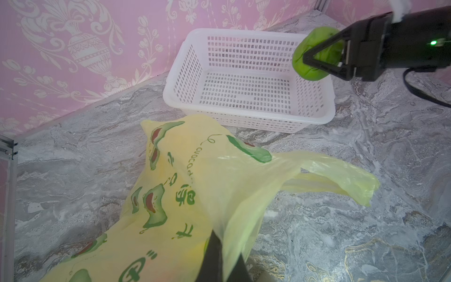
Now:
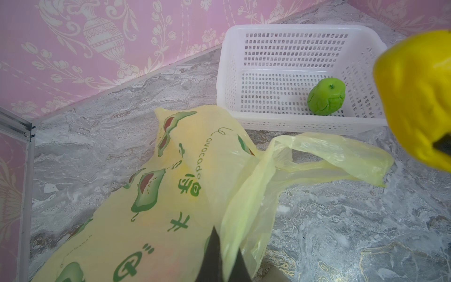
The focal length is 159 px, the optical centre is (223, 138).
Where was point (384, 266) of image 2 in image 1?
[367, 262]
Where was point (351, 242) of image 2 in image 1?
[336, 242]
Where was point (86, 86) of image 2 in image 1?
[72, 100]
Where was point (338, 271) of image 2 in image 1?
[325, 271]
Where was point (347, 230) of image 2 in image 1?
[332, 230]
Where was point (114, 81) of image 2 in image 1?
[101, 94]
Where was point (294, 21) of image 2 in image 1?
[277, 32]
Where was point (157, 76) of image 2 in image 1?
[145, 88]
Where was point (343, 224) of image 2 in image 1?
[328, 225]
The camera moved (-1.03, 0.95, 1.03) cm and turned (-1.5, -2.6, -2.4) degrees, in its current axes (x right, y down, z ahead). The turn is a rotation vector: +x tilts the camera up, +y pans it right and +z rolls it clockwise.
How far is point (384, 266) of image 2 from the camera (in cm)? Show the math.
In image 1: (367, 262)
Lens distortion: small, but non-square pixels can throw off triangulation
Depth: about 26.4 cm
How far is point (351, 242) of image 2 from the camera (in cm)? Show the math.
In image 1: (336, 242)
Lens distortion: small, but non-square pixels can throw off triangulation
Depth: about 28.0 cm
